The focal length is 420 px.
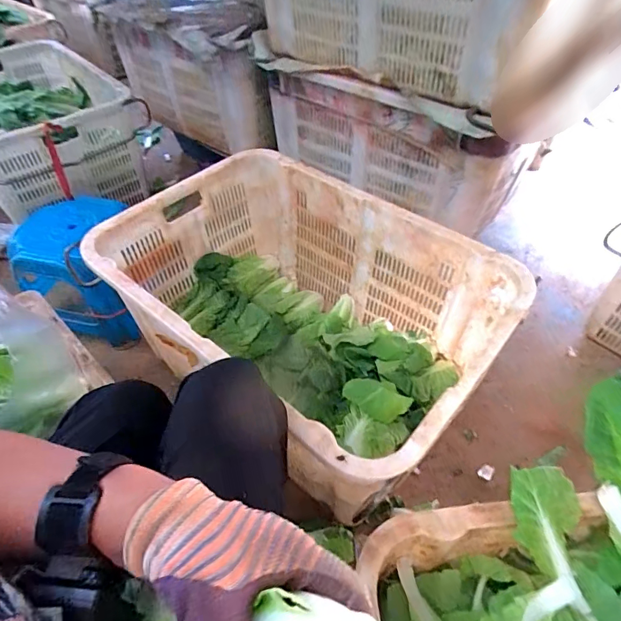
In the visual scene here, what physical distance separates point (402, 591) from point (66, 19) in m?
2.47

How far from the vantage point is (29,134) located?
1.05 metres

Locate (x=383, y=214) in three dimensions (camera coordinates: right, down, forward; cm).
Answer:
(14.3, -18.8, 82.4)

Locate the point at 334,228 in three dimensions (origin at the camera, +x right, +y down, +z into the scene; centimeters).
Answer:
(5.6, -18.6, 96.2)

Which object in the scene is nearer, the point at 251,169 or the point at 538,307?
the point at 251,169

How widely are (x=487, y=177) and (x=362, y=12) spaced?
1.356ft

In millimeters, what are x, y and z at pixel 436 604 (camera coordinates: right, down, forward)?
(133, 310, 445)

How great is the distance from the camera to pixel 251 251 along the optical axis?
1110 mm

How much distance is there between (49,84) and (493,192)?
59.18 inches

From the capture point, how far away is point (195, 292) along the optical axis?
1022mm

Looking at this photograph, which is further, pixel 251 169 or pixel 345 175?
pixel 345 175

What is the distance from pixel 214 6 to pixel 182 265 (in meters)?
0.85

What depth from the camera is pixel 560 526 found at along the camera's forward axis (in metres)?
0.44

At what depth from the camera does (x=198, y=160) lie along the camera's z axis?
1584mm

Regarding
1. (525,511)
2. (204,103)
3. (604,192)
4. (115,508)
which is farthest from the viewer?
(604,192)

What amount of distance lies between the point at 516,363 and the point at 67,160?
4.186ft

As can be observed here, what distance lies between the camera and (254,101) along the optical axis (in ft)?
3.88

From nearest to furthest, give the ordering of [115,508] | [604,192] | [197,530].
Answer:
[197,530]
[115,508]
[604,192]

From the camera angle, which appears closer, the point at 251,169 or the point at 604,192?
the point at 251,169

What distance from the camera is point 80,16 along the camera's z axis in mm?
1739

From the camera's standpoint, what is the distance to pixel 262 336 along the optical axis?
922 millimetres

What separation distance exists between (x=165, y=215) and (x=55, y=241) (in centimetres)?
25.9

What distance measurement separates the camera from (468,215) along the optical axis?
3.197ft
